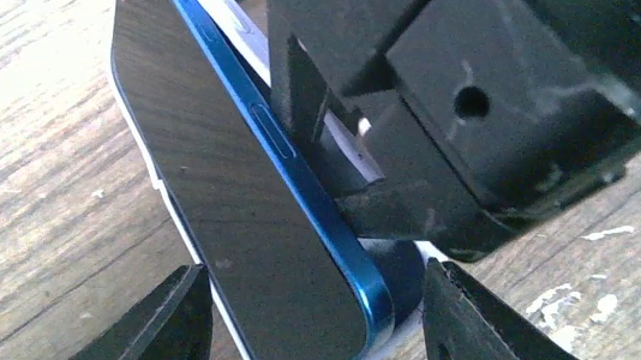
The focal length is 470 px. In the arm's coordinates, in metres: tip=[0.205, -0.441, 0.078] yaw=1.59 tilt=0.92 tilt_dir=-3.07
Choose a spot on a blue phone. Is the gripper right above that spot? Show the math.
Blue phone: at (227, 190)
Spot straight below the gripper: (319, 294)
Offset right in the image ≈ -0.025 m
Offset up in the image ≈ 0.029 m
Image right, in the arm's axes = (cos(yaw), sin(yaw)) = (cos(1.59), sin(1.59)) = (-0.019, 1.000)
Image up, in the arm's axes = (-sin(yaw), cos(yaw)) = (-1.000, -0.019)
Move = offset right · image right + offset up · image up = -0.025 · (-0.019, 1.000) + 0.029 · (-1.000, -0.019) = (-0.029, -0.026) m
Target = tip + move = (0.205, -0.441) + (-0.029, -0.026) = (0.176, -0.467) m
Distance to move = √((-0.029)² + (-0.026)²) = 0.039 m
Lined up (within 0.02 m)? 0.039 ≥ 0.02, so no
